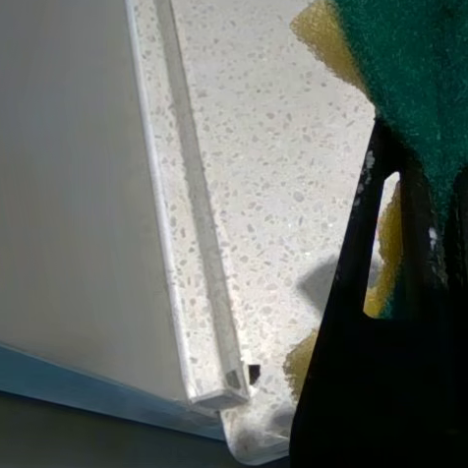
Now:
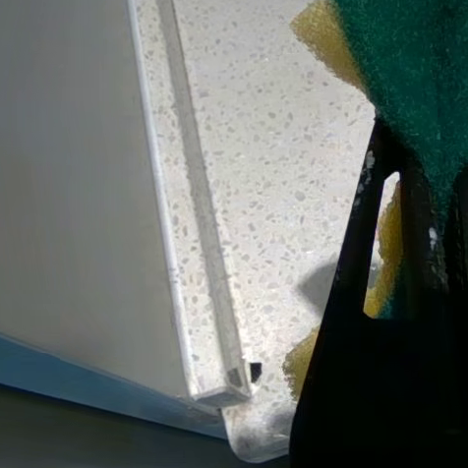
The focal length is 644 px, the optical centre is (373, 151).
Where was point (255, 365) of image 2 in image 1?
[253, 367]
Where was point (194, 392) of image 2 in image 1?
[192, 395]
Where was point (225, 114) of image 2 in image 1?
[223, 115]
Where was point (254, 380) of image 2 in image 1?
[252, 383]
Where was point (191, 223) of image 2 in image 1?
[189, 225]
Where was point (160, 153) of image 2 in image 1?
[158, 154]
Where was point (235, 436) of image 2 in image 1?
[233, 438]
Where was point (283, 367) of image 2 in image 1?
[284, 367]
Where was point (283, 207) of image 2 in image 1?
[282, 208]
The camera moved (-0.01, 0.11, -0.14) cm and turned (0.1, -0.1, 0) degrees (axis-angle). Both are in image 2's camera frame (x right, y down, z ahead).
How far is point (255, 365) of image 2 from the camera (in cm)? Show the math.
Match in image 1: (253, 367)
Lens distortion: small
Corrected for the turn = (253, 367) rotated by (-0.1, 0.1, 0) degrees = (254, 368)
Shift in y = 368 - 365 = 3 px, too small to triangulate
Depth ≈ 27.4 cm
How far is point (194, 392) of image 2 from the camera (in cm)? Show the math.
Match in image 1: (192, 395)
Lens distortion: small
Corrected for the turn = (192, 395) rotated by (-0.1, 0.1, 0) degrees = (193, 396)
Shift in y = 396 - 392 = 4 px, too small to triangulate
Depth ≈ 25.2 cm
